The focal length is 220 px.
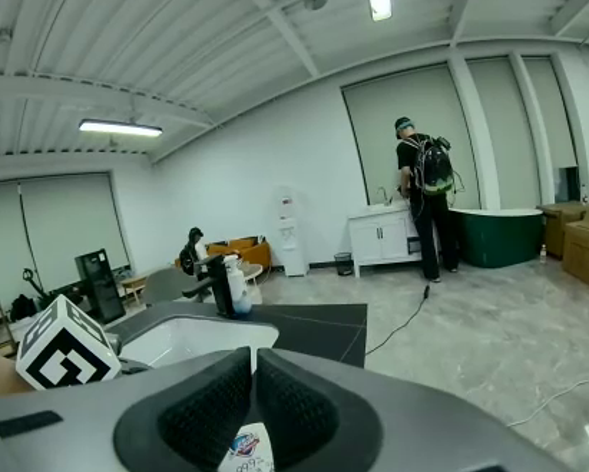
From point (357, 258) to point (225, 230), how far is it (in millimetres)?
2444

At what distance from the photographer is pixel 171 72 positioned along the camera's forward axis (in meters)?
2.036

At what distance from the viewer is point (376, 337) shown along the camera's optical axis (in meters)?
1.596

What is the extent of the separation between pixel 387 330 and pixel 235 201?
3.119 meters

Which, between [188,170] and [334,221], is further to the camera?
[188,170]

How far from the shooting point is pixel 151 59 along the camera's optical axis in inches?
66.48

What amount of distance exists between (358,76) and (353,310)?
140.23 inches

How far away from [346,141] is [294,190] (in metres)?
1.069

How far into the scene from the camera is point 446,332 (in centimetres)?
143.0

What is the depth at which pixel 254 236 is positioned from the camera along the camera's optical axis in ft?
12.449

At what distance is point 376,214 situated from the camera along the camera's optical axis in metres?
2.619

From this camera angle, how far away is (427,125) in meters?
2.788

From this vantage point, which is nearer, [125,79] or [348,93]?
[125,79]

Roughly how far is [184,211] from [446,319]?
460.5 cm

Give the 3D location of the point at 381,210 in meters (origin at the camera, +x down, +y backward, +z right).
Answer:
(-0.310, -2.608, 1.065)

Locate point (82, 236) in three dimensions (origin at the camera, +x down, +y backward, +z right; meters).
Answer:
(-0.019, -2.909, -3.970)

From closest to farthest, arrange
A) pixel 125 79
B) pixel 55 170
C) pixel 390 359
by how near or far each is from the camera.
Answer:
pixel 390 359, pixel 125 79, pixel 55 170

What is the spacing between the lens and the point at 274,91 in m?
3.038

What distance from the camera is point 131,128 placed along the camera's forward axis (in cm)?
228.4

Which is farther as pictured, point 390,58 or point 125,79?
point 390,58

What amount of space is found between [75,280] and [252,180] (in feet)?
12.704

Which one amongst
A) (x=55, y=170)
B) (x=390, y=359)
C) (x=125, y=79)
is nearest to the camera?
(x=390, y=359)

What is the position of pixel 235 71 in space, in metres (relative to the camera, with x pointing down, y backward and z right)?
(-2.258, -2.462, -0.711)
